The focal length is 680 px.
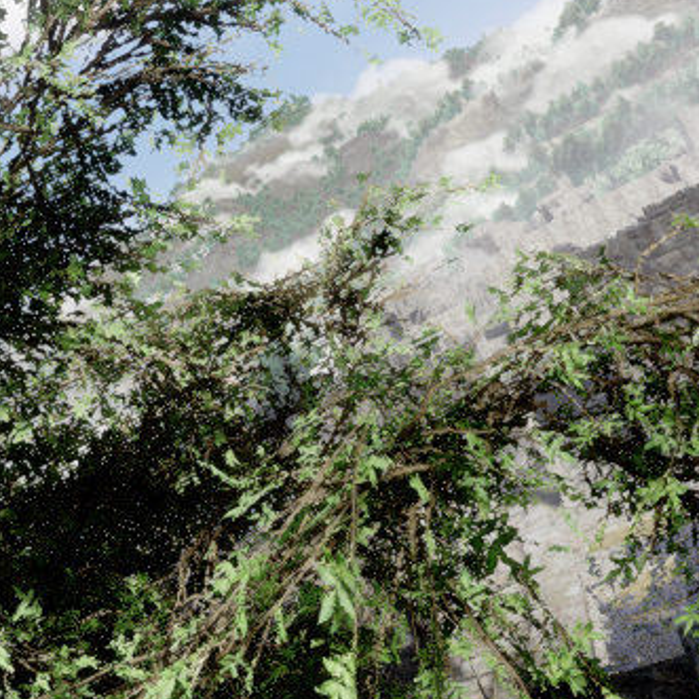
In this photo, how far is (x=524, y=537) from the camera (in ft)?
67.4

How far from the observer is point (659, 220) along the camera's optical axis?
22937mm

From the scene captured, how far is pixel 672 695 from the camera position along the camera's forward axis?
5508 mm

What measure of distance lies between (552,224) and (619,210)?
6141mm

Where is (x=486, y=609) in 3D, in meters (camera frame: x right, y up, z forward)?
(0.44, -0.85, 2.38)

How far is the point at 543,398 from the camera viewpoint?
34154 mm

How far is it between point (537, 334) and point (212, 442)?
198 centimetres

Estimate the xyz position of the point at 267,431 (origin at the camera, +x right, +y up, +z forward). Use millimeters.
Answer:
(-708, -669, 5622)

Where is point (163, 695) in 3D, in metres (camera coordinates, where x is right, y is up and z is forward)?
(-0.55, -1.00, 1.98)

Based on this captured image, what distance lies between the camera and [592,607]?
1684 cm

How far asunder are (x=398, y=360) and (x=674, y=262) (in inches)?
595

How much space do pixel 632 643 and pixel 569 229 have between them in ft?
197

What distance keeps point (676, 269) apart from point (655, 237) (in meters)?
1.20

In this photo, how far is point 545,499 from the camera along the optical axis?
78.2 ft

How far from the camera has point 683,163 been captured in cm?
7458

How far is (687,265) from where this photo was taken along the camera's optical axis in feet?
75.4
